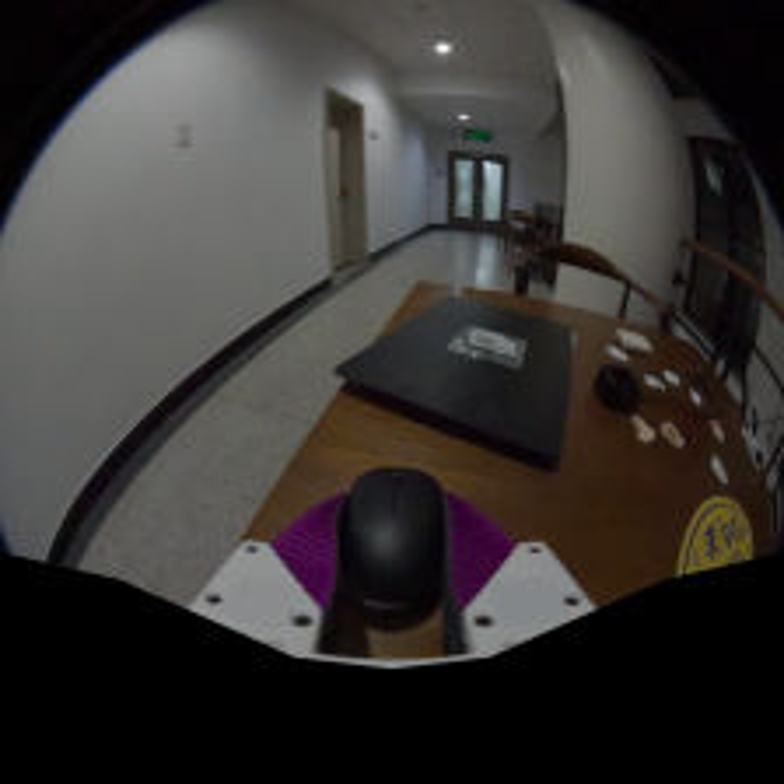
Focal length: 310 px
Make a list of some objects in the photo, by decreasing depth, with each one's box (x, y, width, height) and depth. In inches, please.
glass double door: [448, 154, 60, 77]; 212.9 in
wooden chair: [508, 242, 168, 90]; 38.6 in
black laptop: [336, 298, 238, 171]; 12.0 in
small black box: [595, 364, 45, 49]; 10.4 in
small paper sticker: [630, 416, 24, 28]; 9.5 in

